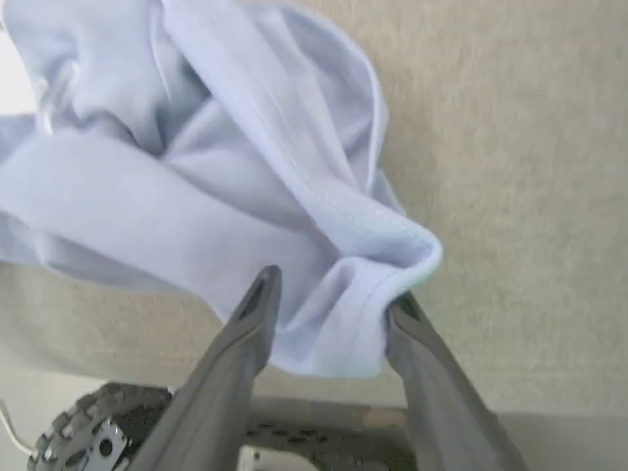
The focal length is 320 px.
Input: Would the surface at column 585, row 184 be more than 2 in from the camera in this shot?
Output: yes
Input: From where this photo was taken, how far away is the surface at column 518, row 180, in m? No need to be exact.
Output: 0.13 m
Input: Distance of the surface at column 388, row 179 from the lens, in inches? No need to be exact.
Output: 6 in
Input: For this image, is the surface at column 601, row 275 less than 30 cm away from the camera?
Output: yes
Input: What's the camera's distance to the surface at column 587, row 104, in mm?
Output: 121 mm
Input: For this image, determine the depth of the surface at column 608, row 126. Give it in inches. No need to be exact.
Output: 5 in
